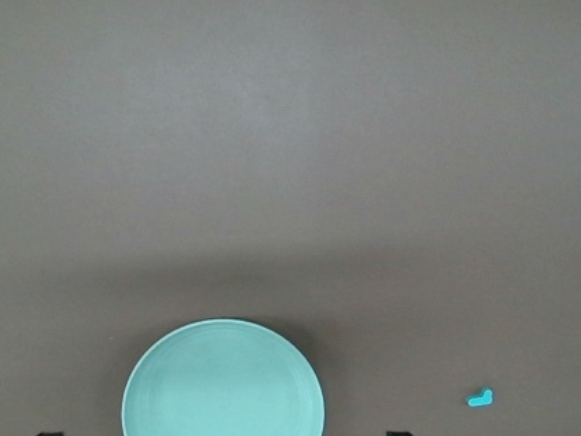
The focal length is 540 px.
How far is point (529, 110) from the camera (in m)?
0.516
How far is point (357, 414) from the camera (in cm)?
55.6
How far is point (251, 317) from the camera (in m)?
0.538
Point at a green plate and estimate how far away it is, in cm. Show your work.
Position in the image: (223, 404)
Opposite edges: (122, 414), (323, 414)
Size in the image = 323 - 122 = 201 px
True size ~ 19.7 cm
Distance = focal length * true size / size in the image = 540 * 19.7 / 201 = 52.9 cm
